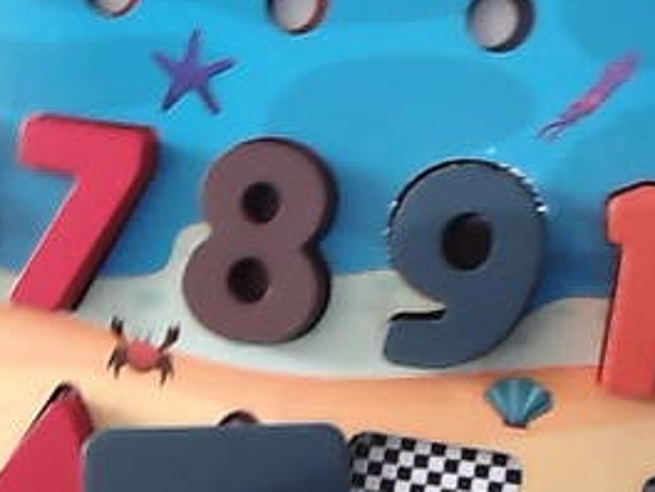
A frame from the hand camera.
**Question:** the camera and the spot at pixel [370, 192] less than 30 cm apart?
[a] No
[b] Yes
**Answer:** [b] Yes

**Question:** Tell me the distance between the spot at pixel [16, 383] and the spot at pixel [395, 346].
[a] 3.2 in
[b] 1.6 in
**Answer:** [a] 3.2 in

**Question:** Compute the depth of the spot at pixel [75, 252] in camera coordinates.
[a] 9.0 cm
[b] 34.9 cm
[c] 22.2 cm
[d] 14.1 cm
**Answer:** [c] 22.2 cm

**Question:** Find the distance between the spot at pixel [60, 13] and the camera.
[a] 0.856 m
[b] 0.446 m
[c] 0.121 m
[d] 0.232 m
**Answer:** [d] 0.232 m

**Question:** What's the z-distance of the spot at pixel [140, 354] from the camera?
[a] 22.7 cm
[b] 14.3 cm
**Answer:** [a] 22.7 cm

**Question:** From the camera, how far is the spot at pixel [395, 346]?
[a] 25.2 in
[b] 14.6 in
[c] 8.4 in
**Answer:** [c] 8.4 in

